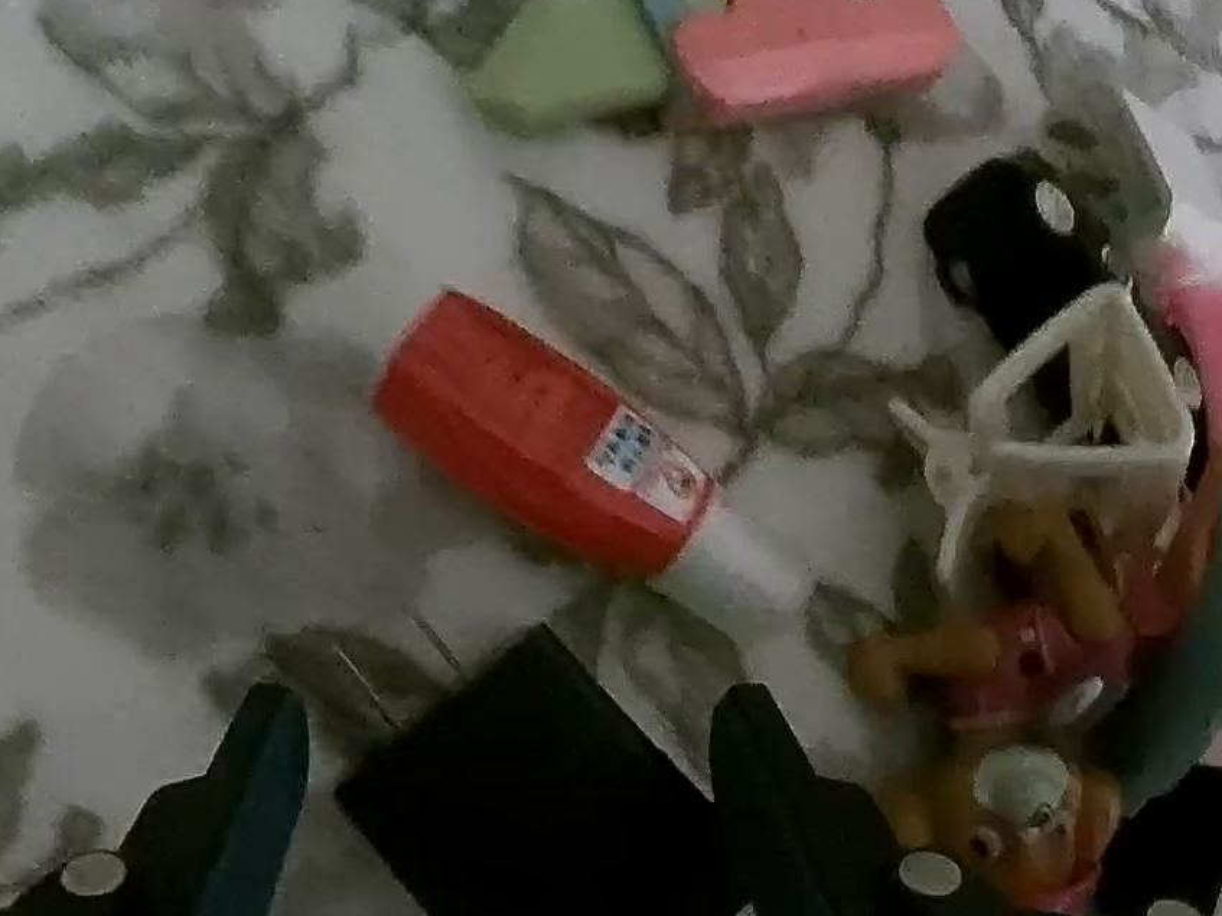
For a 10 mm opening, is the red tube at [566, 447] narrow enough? No.
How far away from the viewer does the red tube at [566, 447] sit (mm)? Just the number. 127
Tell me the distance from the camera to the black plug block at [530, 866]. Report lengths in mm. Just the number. 95
